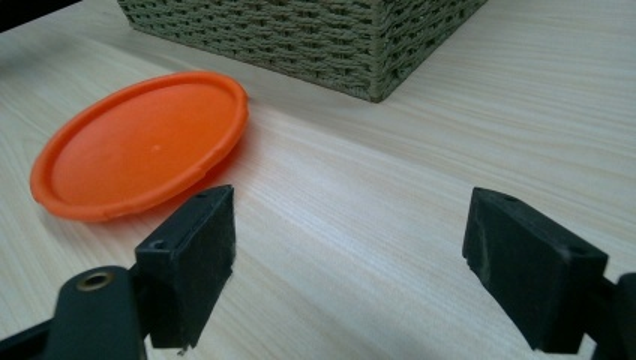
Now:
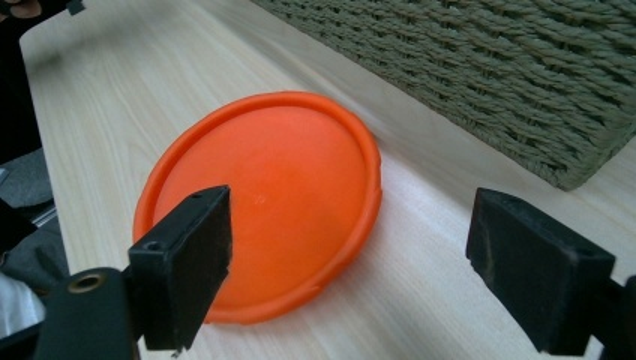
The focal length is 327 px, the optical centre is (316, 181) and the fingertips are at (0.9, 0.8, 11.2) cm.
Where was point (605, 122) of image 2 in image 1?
[370, 37]
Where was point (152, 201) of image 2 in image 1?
[47, 169]
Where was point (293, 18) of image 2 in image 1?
[181, 36]
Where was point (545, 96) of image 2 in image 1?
[340, 33]
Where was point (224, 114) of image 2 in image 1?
[116, 98]
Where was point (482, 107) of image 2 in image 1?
[315, 57]
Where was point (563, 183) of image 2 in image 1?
[372, 95]
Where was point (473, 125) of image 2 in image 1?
[315, 76]
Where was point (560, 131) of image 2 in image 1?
[356, 56]
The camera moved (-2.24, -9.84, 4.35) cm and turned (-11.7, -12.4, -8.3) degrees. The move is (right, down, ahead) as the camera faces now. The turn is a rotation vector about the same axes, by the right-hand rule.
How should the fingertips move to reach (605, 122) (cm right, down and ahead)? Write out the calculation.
In image 1: (370, 37)
Lens distortion: small
With the camera's turn undone = (370, 37) rotated by (11.7, 12.4, 8.3) degrees = (490, -50)
Disparity in y = -50 - 122 = -172 px
Pixels from centre = -50 - 181 = -231 px
Depth = (focal length * move down - pixels from centre * move ahead) / disparity = (327 * (-9.84) - (-231) * 4.35) / (-172) = (-3217.68 - (-1004.85)) / (-172) = -2212.83 / (-172) = 12.9 cm
Right of the camera = (x - centre x) * depth / focal length = (605 - 316) * 12.9 / 327 = 11.4 cm
Down from the camera = (y - centre y) * depth / focal length = (122 - 181) * 12.9 / 327 = -2.3 cm
Offset = (right, down, depth) - fingertips = (11.4, -2.3, 12.9) - (0.9, 0.8, 11.2) = (10.5, -3.1, 1.7) cm
Would closing now pinch that exact spot? no
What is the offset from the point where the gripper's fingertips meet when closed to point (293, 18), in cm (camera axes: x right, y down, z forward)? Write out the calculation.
In image 1: (181, 36)
Lens distortion: small
With the camera's turn undone = (181, 36) rotated by (11.7, 12.4, 8.3) degrees = (275, -56)
Disparity in y = -56 - 18 = -74 px
Pixels from centre = -56 - 181 = -237 px
Depth = (focal length * move down - pixels from centre * move ahead) / disparity = (327 * (-9.84) - (-237) * 4.35) / (-74) = (-3217.68 - (-1030.95)) / (-74) = -2186.73 / (-74) = 29.6 cm
Right of the camera = (x - centre x) * depth / focal length = (293 - 316) * 29.6 / 327 = -2.1 cm
Down from the camera = (y - centre y) * depth / focal length = (18 - 181) * 29.6 / 327 = -14.8 cm
Offset = (right, down, depth) - fingertips = (-2.1, -14.8, 29.6) - (0.9, 0.8, 11.2) = (-3.0, -15.6, 18.4) cm
Would closing now pinch that exact spot? no
